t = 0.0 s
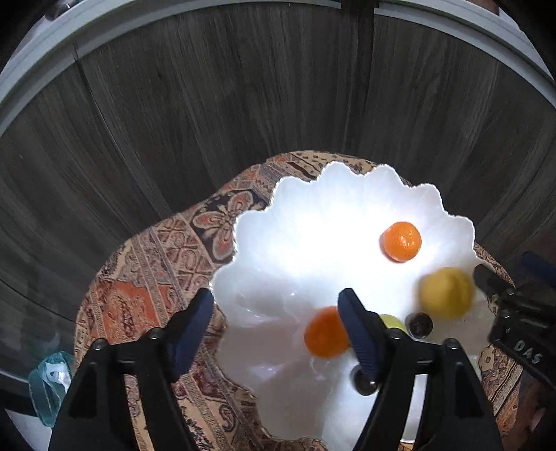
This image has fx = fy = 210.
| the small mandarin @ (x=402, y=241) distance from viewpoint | 200 millimetres |
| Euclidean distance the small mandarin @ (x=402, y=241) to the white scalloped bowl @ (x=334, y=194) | 92 millimetres |
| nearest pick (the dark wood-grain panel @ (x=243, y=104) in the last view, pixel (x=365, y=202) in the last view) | pixel (x=365, y=202) in the last view |
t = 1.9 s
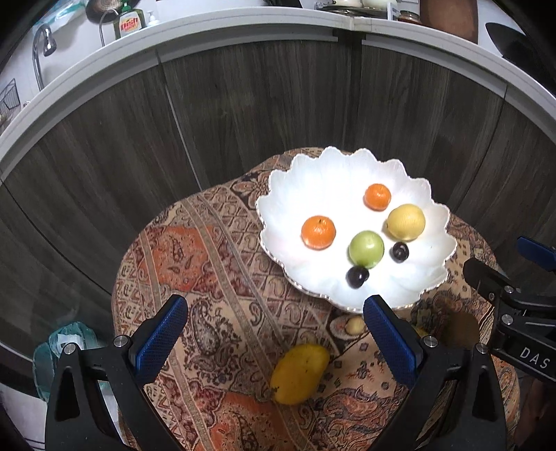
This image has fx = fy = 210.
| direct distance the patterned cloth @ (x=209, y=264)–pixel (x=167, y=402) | 207 millimetres |
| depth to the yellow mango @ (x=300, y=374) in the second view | 177 millimetres |
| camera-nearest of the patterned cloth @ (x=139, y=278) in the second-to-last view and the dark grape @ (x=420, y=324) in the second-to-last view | the dark grape |
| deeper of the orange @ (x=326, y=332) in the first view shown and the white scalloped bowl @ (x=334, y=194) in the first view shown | the white scalloped bowl |
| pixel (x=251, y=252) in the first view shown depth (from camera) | 194 millimetres |
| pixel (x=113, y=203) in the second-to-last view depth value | 257 millimetres |
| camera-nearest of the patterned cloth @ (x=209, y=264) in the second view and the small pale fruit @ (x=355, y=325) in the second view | the small pale fruit |
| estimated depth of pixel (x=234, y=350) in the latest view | 222 millimetres |
